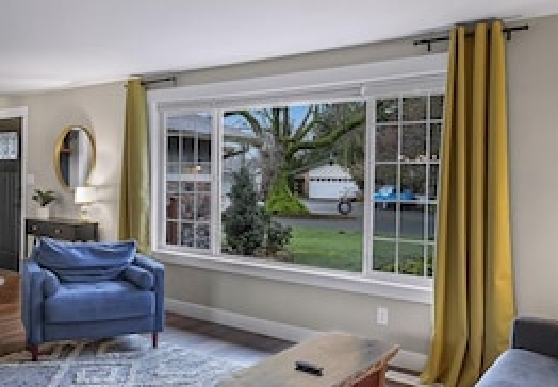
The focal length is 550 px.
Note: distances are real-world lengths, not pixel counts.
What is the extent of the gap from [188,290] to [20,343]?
155cm

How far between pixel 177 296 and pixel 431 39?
2967mm

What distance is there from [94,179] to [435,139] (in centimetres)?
327

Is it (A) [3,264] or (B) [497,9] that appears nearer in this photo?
(B) [497,9]

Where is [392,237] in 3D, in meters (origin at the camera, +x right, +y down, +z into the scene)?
(0.75, 0.30, 3.99)

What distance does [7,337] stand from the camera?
3.81 metres

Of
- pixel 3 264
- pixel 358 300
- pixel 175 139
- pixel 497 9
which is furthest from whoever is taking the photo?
pixel 3 264

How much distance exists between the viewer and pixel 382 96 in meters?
3.99

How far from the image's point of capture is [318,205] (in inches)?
174

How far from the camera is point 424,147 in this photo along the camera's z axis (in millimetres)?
3872

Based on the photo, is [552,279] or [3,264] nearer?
[552,279]

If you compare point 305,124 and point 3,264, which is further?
point 3,264

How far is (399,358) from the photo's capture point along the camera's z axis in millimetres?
3835

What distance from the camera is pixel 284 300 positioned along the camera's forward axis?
4329 mm

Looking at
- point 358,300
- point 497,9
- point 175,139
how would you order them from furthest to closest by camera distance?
point 175,139 > point 358,300 > point 497,9

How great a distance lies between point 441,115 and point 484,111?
37 cm

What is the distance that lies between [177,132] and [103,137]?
882 millimetres

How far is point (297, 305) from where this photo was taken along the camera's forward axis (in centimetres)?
427

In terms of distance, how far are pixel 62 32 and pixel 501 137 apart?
2.81 meters

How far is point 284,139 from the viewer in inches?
180

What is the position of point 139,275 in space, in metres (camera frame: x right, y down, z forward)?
(-1.02, 0.58, 3.82)

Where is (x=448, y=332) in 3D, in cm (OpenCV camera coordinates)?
(99, 85, 357)

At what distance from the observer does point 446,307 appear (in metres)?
3.56
